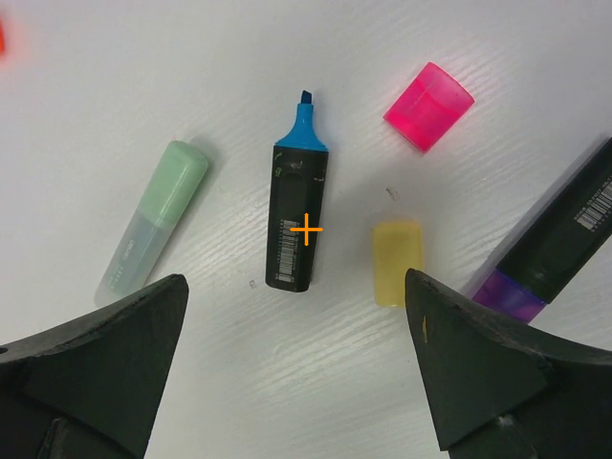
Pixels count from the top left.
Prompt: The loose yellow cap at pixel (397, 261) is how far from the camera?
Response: 177 mm from the camera.

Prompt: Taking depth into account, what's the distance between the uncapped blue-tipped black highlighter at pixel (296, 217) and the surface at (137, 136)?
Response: It comes to 107 mm.

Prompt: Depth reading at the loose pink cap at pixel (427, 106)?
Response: Its depth is about 165 mm.

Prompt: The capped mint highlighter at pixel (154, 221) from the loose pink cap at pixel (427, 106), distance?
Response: That's roughly 150 mm.

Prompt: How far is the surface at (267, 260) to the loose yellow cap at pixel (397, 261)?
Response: Roughly 67 mm in a straight line.

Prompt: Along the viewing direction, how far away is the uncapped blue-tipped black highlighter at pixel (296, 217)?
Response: I'd estimate 187 mm.

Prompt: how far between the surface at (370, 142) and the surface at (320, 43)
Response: About 54 mm.

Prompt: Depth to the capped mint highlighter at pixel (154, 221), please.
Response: Depth: 205 mm.

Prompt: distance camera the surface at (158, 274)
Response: It's 228 mm away.

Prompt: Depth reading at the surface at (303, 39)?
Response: Depth: 185 mm.

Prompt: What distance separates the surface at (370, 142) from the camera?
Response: It's 185 mm away.

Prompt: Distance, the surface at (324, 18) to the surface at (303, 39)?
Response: About 14 mm apart.

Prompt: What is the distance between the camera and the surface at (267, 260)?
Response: I'd estimate 200 mm.

